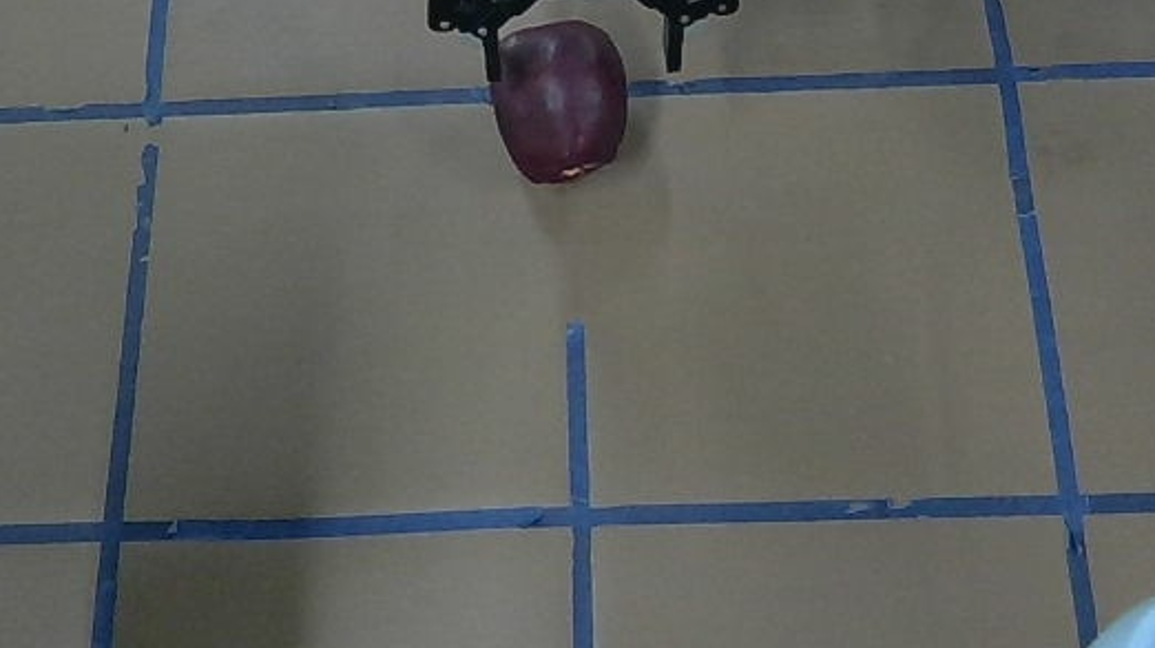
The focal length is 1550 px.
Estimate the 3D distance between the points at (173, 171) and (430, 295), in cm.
16.6
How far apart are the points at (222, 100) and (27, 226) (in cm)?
12.9
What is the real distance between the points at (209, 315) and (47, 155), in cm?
14.5
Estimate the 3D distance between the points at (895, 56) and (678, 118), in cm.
13.0
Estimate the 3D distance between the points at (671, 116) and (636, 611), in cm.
26.9
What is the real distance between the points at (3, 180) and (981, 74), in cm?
55.8
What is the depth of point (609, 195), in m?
0.859
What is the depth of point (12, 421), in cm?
82.6
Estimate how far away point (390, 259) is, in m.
0.849
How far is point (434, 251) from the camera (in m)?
0.848
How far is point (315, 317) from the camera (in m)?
0.836
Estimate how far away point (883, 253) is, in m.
0.836
